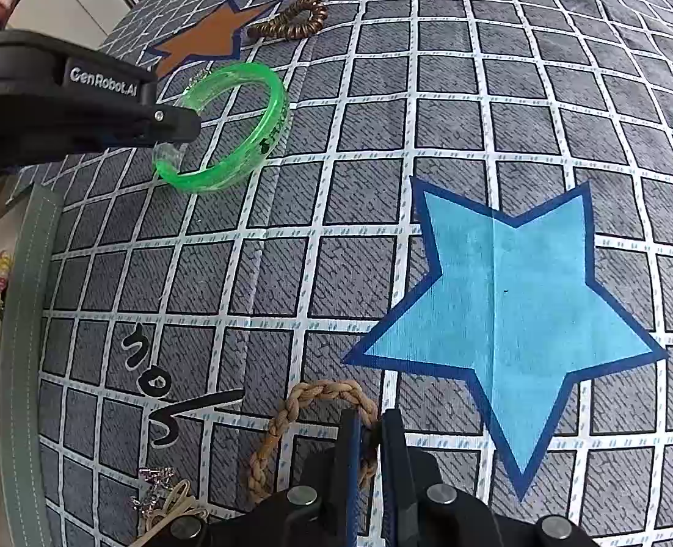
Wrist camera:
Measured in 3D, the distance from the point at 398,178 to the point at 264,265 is 78 millimetres.
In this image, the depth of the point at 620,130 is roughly 161 millimetres.
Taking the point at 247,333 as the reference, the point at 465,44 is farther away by 40 millimetres.
